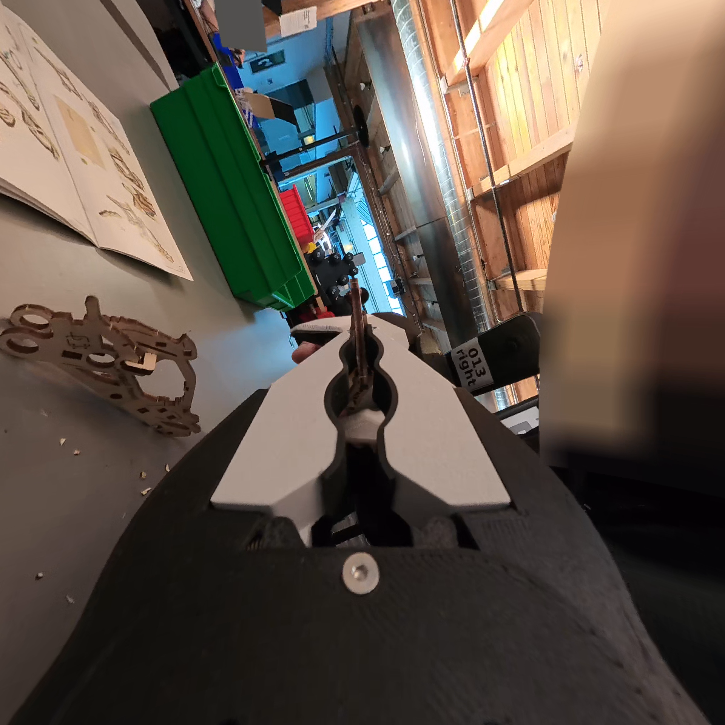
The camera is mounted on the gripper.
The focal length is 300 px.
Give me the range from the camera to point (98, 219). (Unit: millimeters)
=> 192 millimetres
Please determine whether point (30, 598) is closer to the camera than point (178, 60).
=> yep
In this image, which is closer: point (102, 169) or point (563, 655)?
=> point (563, 655)
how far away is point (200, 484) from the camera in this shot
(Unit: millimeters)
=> 67 millimetres
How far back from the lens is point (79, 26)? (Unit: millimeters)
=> 286 millimetres
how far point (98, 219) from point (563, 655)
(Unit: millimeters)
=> 278 millimetres
